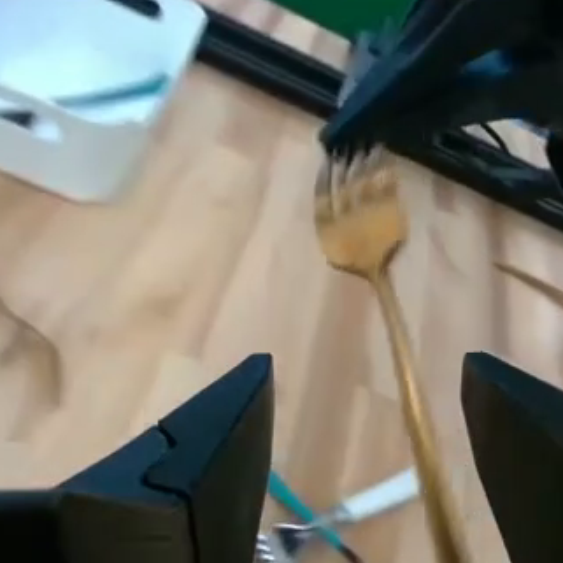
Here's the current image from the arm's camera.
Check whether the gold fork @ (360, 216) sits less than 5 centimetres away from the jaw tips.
no
